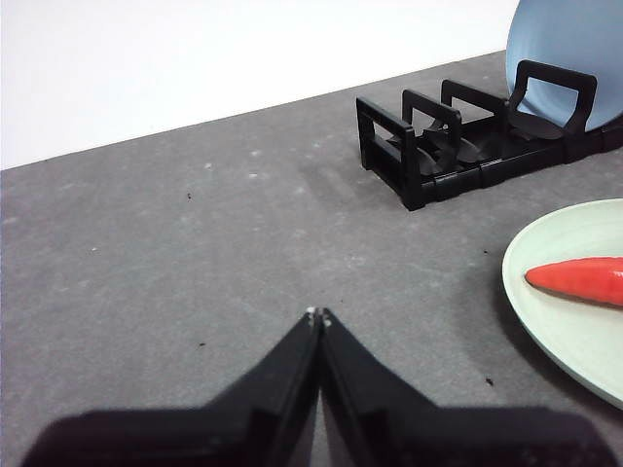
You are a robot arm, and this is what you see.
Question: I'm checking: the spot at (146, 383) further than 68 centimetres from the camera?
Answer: no

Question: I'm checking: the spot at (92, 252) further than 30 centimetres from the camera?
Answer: yes

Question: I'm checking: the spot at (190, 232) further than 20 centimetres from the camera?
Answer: yes

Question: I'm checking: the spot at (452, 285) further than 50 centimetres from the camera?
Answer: no

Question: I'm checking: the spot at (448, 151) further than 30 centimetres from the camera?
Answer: yes

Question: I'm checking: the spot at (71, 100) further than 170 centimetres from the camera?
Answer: no

